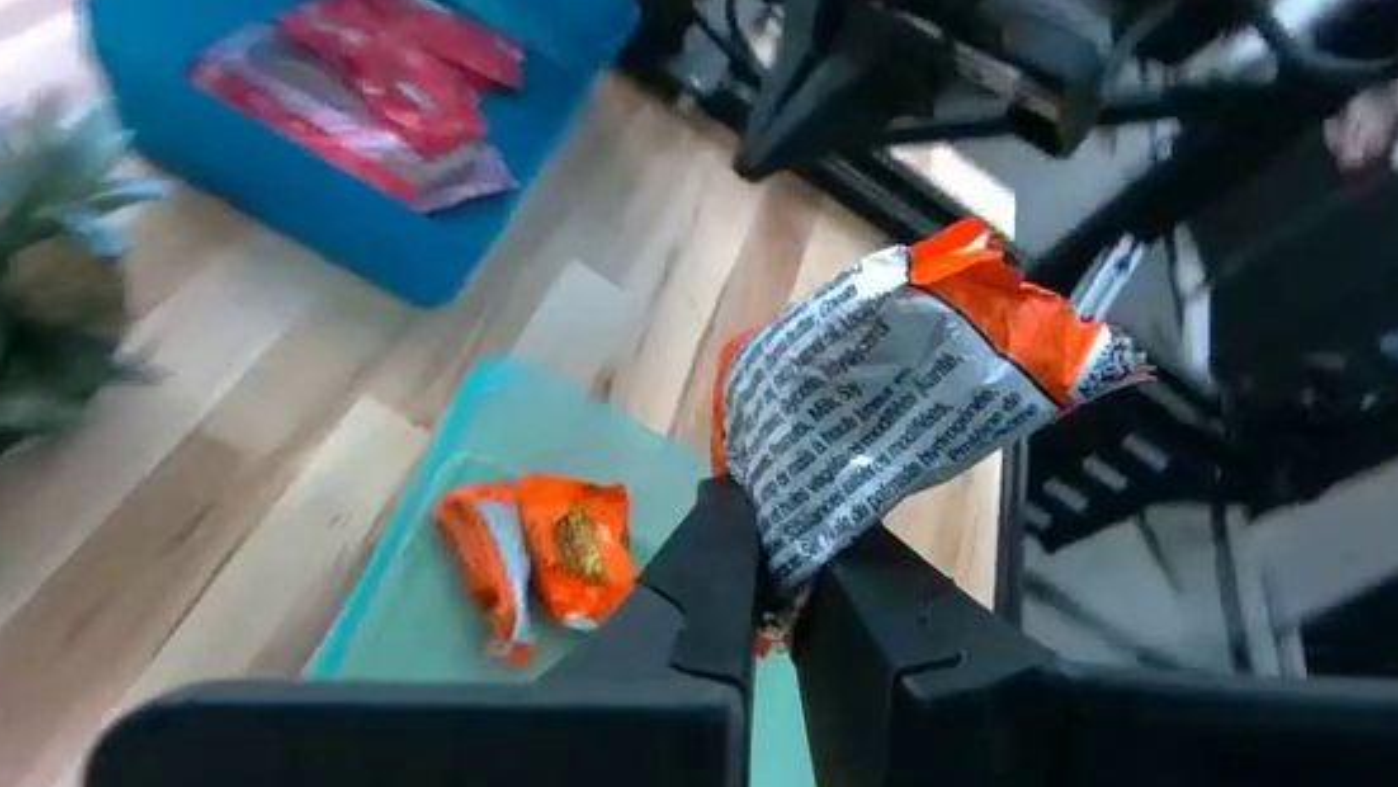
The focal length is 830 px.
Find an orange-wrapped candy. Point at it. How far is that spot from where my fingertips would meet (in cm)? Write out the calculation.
Where the fingertips would meet: at (771, 524), depth ≈ 11.0 cm
Orange-wrapped candy: at (919, 399), depth ≈ 8.0 cm
Forward = object depth - fingertip depth = 8.0 - 11.0 = -3.0 cm
Right of the fingertips ≈ 1.2 cm
Down from the fingertips ≈ -1.7 cm
Distance = √(forward² + right² + down²) = √((-3.0)² + 1.2² + (-1.7)²) = 3.7 cm
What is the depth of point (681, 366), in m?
0.466
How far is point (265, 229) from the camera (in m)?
0.385
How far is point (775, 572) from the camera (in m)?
0.087
